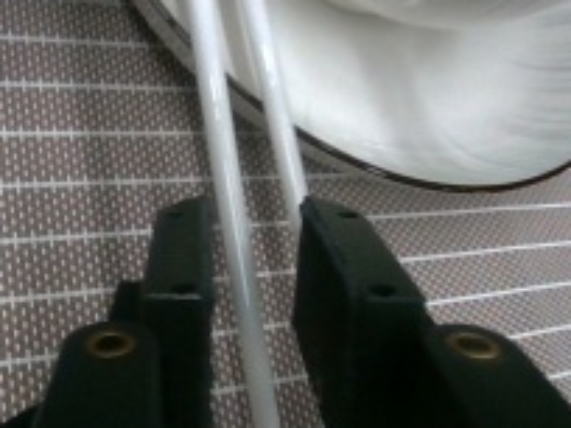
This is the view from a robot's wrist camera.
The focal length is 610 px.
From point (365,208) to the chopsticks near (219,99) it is 7.6 cm.
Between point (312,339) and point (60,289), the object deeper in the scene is point (60,289).
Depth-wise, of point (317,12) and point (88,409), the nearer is point (88,409).
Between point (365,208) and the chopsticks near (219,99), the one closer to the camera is the chopsticks near (219,99).
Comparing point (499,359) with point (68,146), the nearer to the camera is point (499,359).
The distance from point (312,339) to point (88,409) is 4.0 cm.
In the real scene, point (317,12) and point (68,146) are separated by 8.5 cm, point to point.
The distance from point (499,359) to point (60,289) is 8.9 cm.
